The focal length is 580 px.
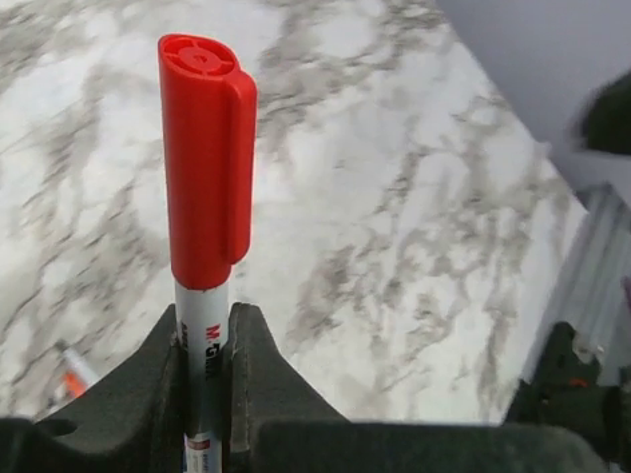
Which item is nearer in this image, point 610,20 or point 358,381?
point 358,381

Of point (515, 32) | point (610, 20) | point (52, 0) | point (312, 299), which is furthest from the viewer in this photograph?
point (515, 32)

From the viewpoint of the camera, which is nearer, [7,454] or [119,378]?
[7,454]

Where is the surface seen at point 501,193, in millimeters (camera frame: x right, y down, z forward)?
(181, -43, 601)

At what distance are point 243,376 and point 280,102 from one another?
1.243ft

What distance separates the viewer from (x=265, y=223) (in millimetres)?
413

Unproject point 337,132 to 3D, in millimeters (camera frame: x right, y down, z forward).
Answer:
(16, -84, 481)

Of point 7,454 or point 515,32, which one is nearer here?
point 7,454

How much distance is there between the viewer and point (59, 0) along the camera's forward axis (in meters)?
0.36

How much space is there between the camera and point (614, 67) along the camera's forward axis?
627mm

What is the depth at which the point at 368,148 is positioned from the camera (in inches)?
19.62

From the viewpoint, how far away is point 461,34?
0.67 m

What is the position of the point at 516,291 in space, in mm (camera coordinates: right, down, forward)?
(187, 53, 574)

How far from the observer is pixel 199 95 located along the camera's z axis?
0.251 feet

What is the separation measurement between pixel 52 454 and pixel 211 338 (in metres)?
0.07

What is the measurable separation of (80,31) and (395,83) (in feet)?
0.94

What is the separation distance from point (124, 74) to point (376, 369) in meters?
0.28

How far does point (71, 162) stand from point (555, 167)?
580mm

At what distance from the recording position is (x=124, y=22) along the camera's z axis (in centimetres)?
38.3

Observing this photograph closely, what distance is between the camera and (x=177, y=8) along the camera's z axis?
41.3cm

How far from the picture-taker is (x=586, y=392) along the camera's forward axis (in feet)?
1.70

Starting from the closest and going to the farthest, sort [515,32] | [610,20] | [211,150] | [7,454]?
[7,454] < [211,150] < [610,20] < [515,32]

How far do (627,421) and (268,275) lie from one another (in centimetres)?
29.0
